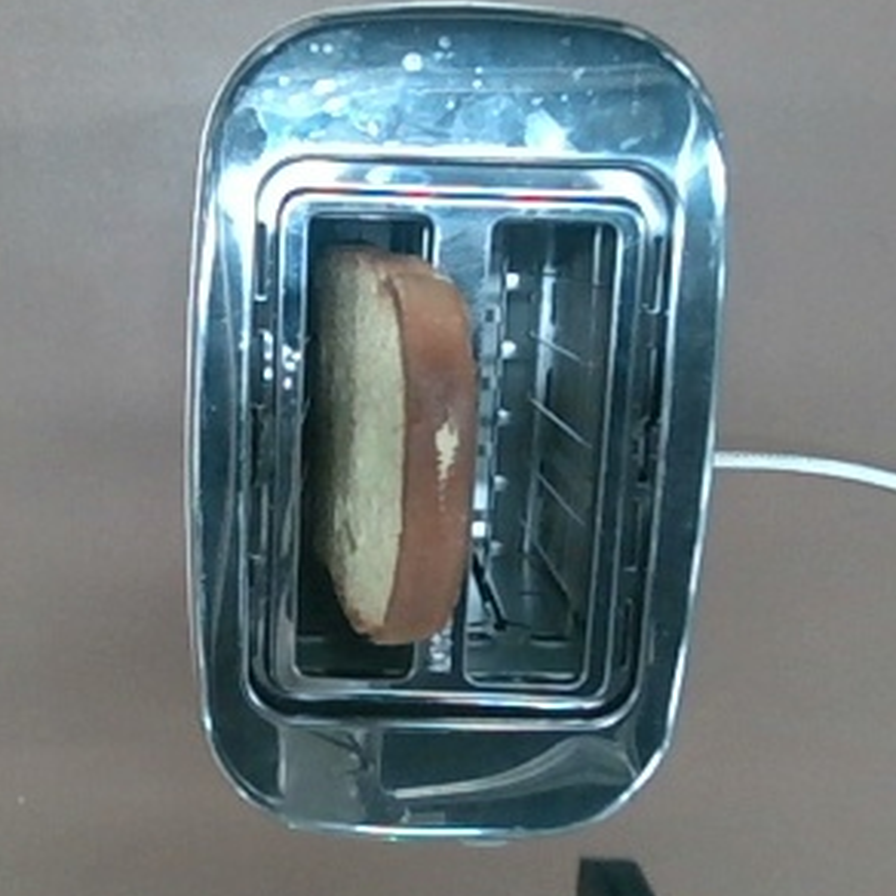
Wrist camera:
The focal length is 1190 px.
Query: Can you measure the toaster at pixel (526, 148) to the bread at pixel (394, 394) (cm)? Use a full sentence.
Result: Measured point to point, the toaster at pixel (526, 148) and the bread at pixel (394, 394) are 8.2 cm apart.
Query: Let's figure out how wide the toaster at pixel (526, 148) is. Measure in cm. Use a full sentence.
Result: Width-wise, the toaster at pixel (526, 148) comes in at 15.4 cm.
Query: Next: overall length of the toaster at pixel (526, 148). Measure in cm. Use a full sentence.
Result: A ruler laid along the toaster at pixel (526, 148) would read about 24.8 cm.
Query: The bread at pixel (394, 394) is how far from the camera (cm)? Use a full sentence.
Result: The bread at pixel (394, 394) appears at a camera distance of 30.5 cm.
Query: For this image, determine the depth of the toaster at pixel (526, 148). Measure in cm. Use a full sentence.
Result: The toaster at pixel (526, 148) sits 32.8 cm from the camera.
